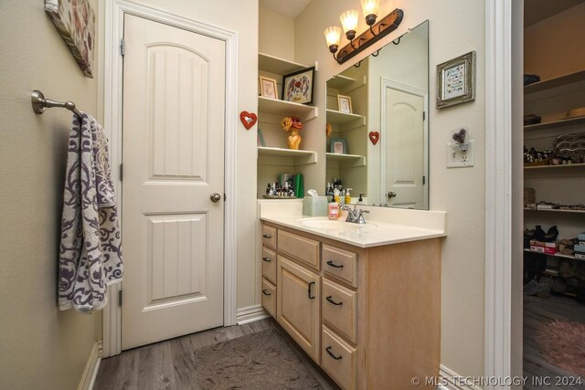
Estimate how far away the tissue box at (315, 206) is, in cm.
201.6
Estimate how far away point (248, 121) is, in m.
1.95
